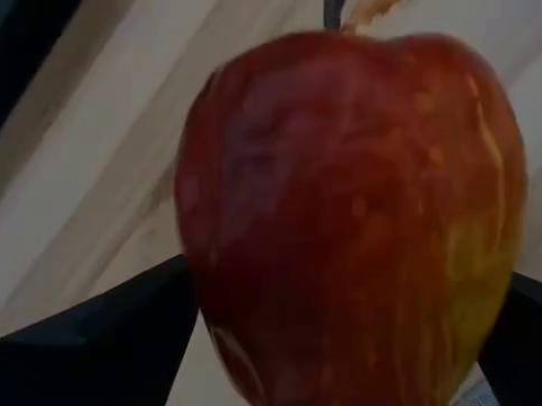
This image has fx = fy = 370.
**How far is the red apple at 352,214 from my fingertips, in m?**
Distance is 0.051m.

